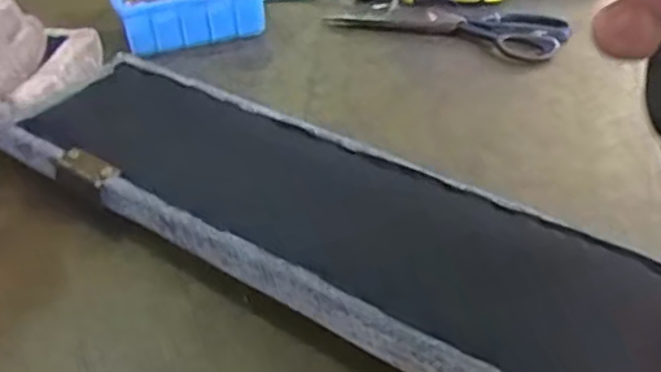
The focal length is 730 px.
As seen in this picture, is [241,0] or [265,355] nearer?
[265,355]

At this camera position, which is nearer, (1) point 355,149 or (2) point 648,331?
(2) point 648,331

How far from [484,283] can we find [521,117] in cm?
22.5

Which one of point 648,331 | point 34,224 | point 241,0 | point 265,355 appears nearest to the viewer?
point 648,331

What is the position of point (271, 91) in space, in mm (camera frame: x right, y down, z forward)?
(-49, -79, 608)

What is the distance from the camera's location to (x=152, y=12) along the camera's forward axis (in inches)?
25.45

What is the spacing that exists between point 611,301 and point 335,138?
0.208m

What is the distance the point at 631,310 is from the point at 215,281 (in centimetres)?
22.8

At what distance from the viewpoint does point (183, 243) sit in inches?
17.50

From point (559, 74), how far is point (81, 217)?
40.2 centimetres

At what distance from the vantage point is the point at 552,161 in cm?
52.5

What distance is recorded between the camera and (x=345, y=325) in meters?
0.383

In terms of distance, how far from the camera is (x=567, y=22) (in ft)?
2.207

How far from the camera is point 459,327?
1.199ft

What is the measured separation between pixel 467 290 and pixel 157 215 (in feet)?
0.637

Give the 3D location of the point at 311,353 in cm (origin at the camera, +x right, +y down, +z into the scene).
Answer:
(-1.0, 9.1, 39.8)

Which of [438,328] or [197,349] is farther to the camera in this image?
[197,349]

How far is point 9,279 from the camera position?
0.457m

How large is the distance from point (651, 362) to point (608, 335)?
0.89 inches

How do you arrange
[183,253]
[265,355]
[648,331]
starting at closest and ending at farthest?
[648,331]
[265,355]
[183,253]

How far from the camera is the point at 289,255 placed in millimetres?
408

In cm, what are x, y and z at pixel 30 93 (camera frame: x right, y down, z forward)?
(-23.5, -7.2, 56.7)

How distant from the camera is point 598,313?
36.8cm
